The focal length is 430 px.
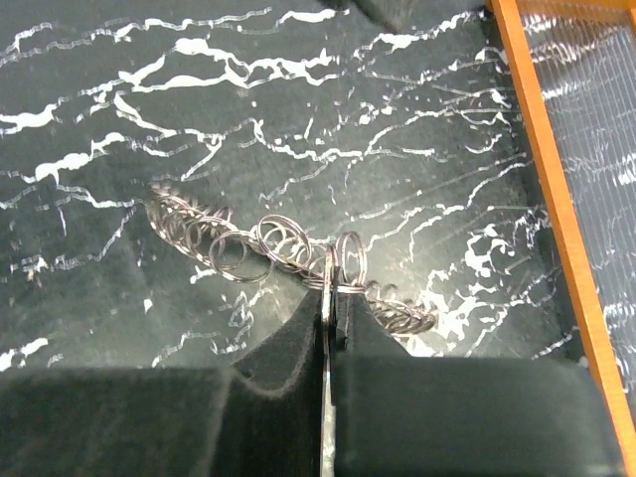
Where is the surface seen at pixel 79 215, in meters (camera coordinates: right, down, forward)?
(-0.139, -0.014, 0.265)

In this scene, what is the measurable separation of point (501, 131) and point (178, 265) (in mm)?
277

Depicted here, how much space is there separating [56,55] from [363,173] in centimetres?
21.0

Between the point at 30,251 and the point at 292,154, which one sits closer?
the point at 30,251

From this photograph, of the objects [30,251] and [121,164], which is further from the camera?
[121,164]

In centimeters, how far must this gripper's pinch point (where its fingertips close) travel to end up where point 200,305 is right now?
14.2

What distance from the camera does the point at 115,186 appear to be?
274 mm

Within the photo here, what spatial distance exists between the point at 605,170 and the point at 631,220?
5.1cm

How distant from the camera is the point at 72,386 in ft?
0.112

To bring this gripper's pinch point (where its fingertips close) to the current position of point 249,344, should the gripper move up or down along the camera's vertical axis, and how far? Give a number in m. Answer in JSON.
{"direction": "down", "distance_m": 0.046}

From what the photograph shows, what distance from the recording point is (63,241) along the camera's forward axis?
260 mm

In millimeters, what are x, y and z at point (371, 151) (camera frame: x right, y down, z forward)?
(40, -65, 320)

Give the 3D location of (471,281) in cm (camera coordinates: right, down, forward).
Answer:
(11.5, 3.2, 31.3)

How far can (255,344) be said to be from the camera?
26.9 cm

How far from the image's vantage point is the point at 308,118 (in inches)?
12.40

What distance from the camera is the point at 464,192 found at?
0.331m

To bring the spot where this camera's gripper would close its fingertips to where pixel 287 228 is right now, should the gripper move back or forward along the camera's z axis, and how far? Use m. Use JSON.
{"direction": "forward", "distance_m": 0.139}

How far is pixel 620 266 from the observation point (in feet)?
1.143

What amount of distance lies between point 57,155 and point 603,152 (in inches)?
17.09

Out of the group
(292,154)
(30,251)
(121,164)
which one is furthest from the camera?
(292,154)

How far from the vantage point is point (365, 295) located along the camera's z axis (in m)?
0.284

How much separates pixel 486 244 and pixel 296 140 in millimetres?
164

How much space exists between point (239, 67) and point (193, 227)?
12.2cm

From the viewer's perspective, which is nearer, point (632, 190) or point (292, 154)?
point (292, 154)

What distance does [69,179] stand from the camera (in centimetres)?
26.9

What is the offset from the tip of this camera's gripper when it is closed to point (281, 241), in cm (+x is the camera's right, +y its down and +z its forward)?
(-2.9, -1.7, 13.3)

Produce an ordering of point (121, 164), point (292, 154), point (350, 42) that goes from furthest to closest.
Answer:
point (350, 42) → point (292, 154) → point (121, 164)
